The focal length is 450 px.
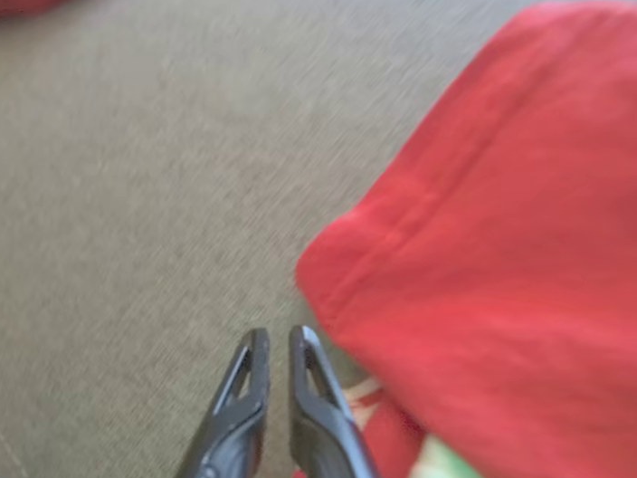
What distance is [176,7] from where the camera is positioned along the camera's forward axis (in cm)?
23.4

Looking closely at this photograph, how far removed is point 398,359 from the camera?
0.118 metres

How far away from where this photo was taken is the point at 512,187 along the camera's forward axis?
0.133 meters

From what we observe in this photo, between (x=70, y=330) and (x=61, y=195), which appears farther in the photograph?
(x=61, y=195)

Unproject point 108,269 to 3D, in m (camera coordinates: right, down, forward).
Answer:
(-0.078, 0.011, 0.159)

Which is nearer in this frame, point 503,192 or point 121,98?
point 503,192

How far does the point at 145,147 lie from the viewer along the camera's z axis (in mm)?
187

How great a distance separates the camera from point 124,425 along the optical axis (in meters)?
0.134

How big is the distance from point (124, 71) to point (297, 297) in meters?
0.150

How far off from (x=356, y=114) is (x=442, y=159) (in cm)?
4.3

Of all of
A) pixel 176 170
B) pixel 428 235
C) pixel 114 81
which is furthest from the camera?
pixel 114 81

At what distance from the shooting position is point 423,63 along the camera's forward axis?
0.178 m

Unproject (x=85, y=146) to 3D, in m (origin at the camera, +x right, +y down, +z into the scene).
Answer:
(-0.102, -0.041, 0.193)

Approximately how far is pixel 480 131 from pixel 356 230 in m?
0.047

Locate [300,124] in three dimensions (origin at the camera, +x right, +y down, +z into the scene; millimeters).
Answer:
(-7, -42, 175)

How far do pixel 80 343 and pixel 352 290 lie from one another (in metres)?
0.099

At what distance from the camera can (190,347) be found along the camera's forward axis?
139 millimetres

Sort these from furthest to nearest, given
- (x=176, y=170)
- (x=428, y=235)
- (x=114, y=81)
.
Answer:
(x=114, y=81) > (x=176, y=170) > (x=428, y=235)

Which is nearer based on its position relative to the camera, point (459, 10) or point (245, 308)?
point (245, 308)

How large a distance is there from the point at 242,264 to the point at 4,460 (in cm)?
11.9

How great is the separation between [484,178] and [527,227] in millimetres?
19

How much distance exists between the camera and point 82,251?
16.6 centimetres

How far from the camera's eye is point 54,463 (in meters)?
0.138
